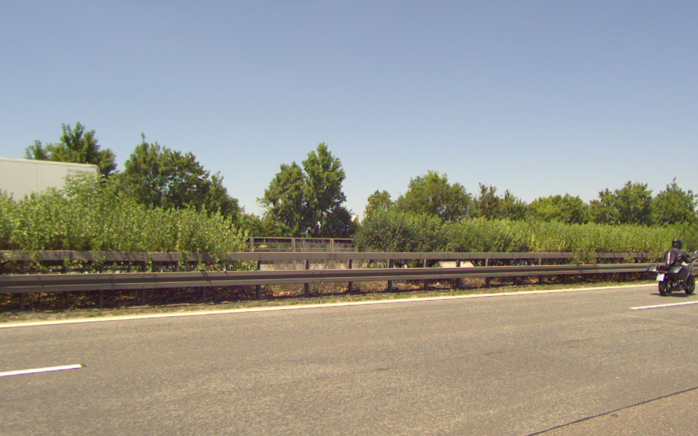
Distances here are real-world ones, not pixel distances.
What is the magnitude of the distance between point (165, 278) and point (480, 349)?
6737mm

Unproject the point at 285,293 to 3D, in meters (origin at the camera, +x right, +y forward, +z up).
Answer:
(-1.49, 12.41, -1.69)

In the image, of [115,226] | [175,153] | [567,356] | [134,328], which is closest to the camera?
[567,356]

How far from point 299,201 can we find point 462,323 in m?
30.5

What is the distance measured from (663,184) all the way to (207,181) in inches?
2365

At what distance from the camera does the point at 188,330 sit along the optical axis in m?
7.93

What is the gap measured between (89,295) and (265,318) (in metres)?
4.09

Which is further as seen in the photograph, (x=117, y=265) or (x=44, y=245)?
(x=117, y=265)

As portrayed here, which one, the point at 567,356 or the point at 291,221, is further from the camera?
the point at 291,221

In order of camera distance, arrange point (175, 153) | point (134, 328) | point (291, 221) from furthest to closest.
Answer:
point (291, 221)
point (175, 153)
point (134, 328)

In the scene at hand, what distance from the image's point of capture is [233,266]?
11.8 meters

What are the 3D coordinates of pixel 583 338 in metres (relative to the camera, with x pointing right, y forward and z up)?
(3.48, 8.07, -1.72)

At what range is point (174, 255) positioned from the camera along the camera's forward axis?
11.8 m

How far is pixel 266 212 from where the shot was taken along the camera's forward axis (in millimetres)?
36433

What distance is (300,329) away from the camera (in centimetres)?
822

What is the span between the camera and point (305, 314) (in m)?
9.66

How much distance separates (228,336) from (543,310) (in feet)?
21.6

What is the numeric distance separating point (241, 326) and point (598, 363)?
5.01 m

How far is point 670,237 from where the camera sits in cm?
2390

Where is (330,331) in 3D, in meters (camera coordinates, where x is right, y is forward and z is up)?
(-0.29, 8.21, -1.67)

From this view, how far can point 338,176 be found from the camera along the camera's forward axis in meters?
41.9

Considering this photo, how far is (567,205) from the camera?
55117mm

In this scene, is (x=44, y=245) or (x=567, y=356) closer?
(x=567, y=356)
